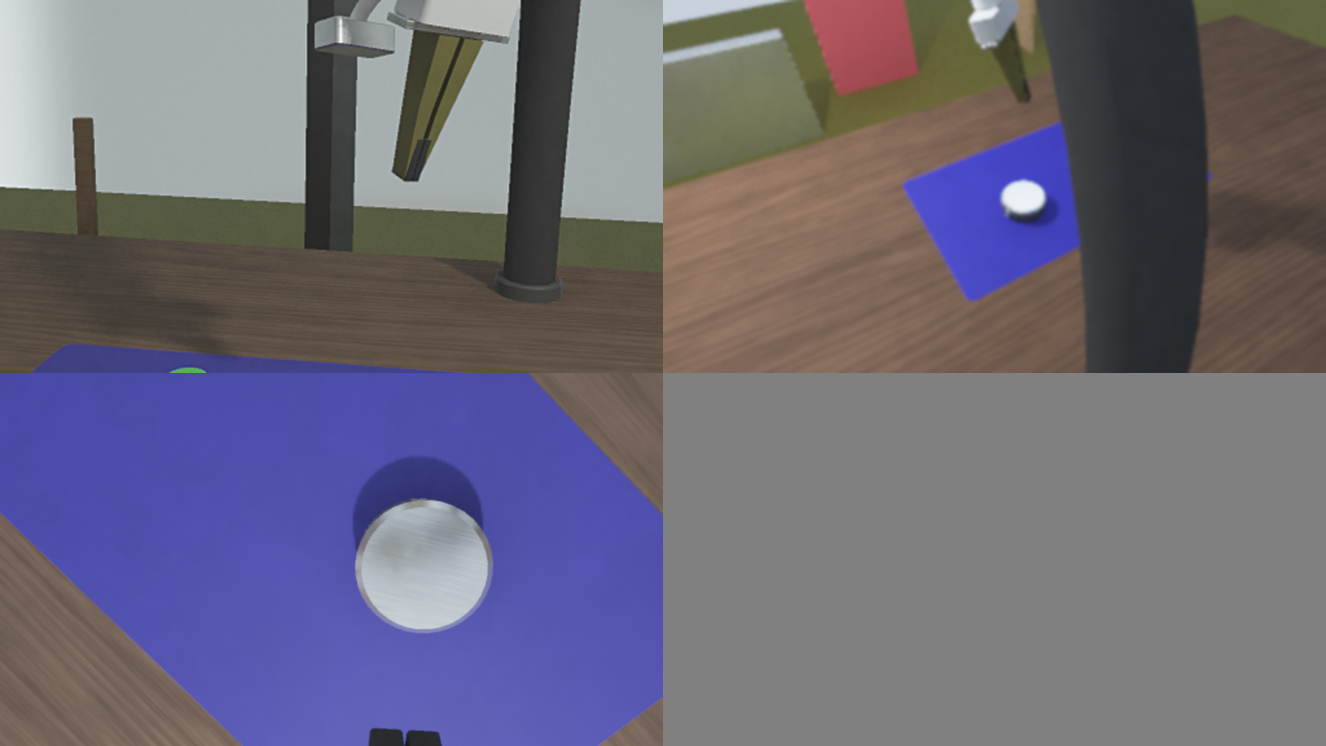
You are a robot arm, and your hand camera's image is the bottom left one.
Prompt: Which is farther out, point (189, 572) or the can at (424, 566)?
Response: From the camera's viewpoint, the farther of point (189, 572) and the can at (424, 566) is point (189, 572).

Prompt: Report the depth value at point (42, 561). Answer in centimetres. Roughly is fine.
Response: Looking through the camera, point (42, 561) is about 36 cm away.

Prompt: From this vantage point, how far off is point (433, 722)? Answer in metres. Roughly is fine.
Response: Point (433, 722) sits 0.34 m from the camera.

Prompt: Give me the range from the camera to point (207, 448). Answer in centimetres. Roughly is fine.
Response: Point (207, 448) appears at a camera distance of 33 cm.

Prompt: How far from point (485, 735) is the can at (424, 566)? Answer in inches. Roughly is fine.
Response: The can at (424, 566) and point (485, 735) sit about 6 in from each other.

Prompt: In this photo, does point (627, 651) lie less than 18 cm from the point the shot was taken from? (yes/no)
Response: No.

